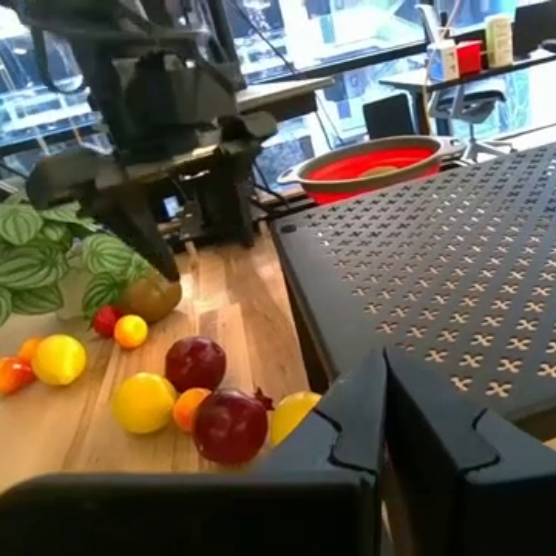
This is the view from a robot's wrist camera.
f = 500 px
What's the forward offset of the lemon at (144, 396) from the fingertips along the tool axis (cm)? Reply in plain English.
Along the gripper's pointing direction, the lemon at (144, 396) lies ahead of the fingertips by 22 cm.

Work out how far left or right the small orange fruit at (186, 408) is from the claw. In cm, please. Reply in plain English.
The off-center distance of the small orange fruit at (186, 408) from the gripper centerline is 12 cm left.

sideways offset the lemon at (144, 396) vs gripper
In cm, please. Reply in plain English.
Centering the tool tip on the lemon at (144, 396) calls for a sideways translation of 16 cm left.

Please find the distance between the red fruit at (196, 355) and the gripper's fingertips. In cm, please. Reply in plain English.
The gap from the gripper tips to the red fruit at (196, 355) is around 32 cm.

how far do the fingers have to go forward to get to the small orange fruit at (186, 408)
In cm, please. Reply in plain English.
Along the tool axis, the small orange fruit at (186, 408) sits beyond the tool tip by 20 cm.

For pointing straight at the lemon at (144, 396), is the needed shift up or down in the camera frame? Reply in plain English.
For pointing at the lemon at (144, 396), the required shift in the wrist image is down.

